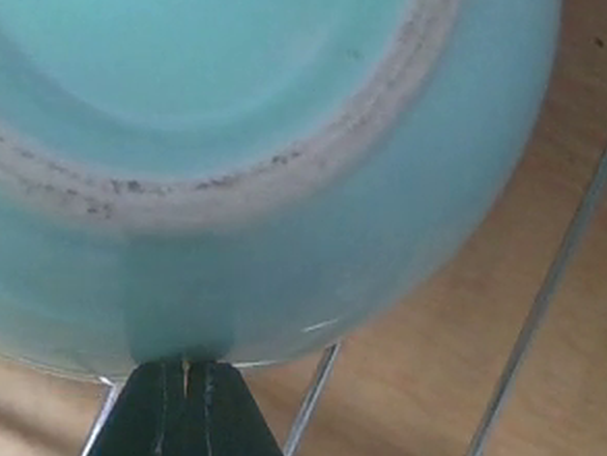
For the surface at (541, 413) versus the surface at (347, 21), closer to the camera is the surface at (347, 21).
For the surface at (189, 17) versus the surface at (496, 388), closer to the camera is the surface at (189, 17).
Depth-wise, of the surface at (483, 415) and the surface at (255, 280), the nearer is the surface at (255, 280).
